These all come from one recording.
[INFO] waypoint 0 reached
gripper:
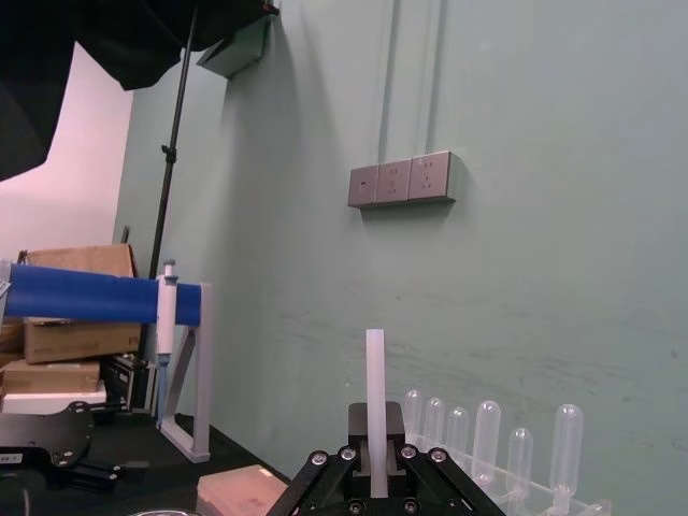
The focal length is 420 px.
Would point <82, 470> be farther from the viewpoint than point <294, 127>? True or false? False
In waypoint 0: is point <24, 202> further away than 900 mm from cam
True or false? True
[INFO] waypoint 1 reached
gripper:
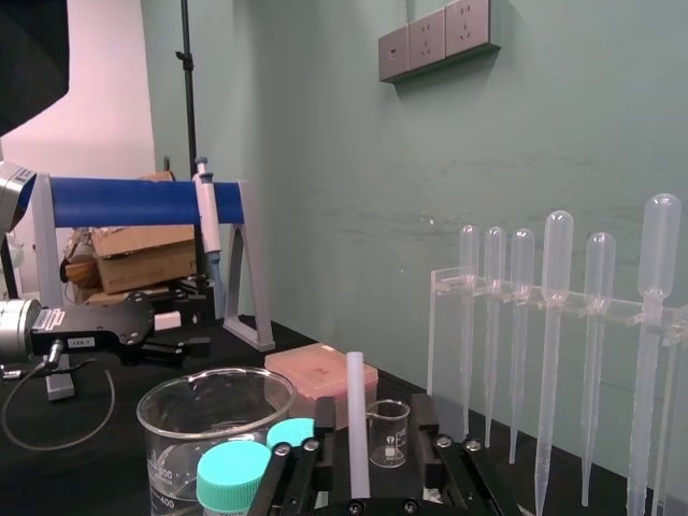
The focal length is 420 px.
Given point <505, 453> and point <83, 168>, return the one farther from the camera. Point <83, 168>
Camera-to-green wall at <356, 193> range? 1019 mm
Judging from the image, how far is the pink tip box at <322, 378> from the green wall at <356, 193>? 649 mm
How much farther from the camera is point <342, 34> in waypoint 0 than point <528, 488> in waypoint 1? 763 mm
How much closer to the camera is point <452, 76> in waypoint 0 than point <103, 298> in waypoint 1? 870 mm
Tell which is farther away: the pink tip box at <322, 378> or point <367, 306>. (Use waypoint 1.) Point <367, 306>
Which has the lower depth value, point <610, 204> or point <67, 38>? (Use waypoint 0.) Point <610, 204>
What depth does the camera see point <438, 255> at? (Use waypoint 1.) 836 mm
